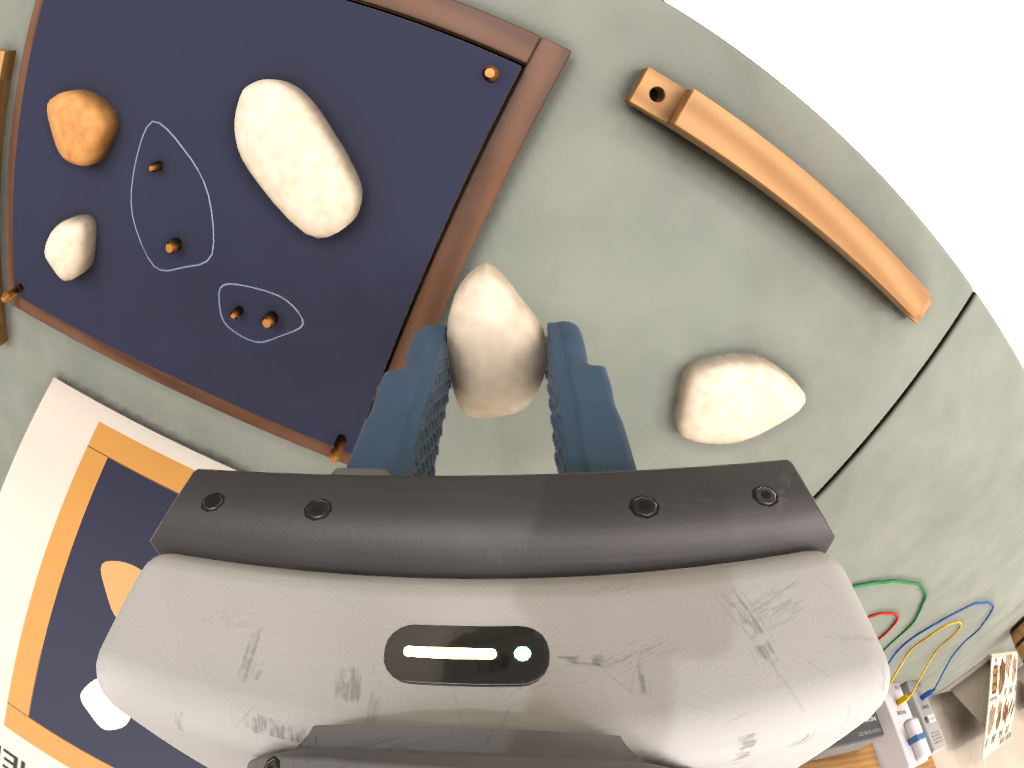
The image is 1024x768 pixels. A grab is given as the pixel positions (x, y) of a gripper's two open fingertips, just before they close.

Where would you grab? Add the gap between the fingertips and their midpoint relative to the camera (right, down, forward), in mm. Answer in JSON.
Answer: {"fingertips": [[56, 210], [102, 275]], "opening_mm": 52, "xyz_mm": [-245, -80, 193]}

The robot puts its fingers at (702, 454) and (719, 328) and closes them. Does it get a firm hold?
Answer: Yes

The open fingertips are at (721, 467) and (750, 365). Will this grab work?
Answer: No

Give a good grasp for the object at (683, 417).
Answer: [[729, 445], [756, 337]]

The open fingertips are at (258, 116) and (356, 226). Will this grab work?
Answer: No

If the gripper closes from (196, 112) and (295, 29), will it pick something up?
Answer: No

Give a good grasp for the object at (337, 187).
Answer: [[251, 195], [352, 116]]

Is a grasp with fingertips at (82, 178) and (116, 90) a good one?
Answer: Yes

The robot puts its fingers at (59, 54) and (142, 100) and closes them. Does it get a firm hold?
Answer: No

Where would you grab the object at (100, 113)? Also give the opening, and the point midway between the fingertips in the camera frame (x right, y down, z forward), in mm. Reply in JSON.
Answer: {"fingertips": [[65, 164], [104, 75]], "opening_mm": 57, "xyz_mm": [-221, -135, 158]}

